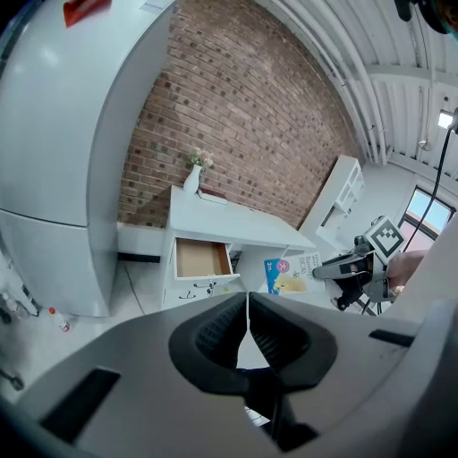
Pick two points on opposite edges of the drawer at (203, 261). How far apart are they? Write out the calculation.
Actual span ≈ 31.3 cm
Edge pixels: (173, 263), (229, 260)
Span in pixels = √((229 − 173)² + (263 − 260)²) = 56 px
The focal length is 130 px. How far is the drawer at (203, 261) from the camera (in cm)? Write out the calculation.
Depth = focal length × actual span / span in pixels = 130 × 31.3 / 56 = 72.7 cm
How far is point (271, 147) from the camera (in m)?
1.222
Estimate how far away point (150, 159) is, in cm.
79.2
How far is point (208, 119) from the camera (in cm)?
83.8
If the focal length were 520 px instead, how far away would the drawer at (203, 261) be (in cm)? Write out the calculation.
Depth = focal length × actual span / span in pixels = 520 × 31.3 / 56 = 290.6 cm
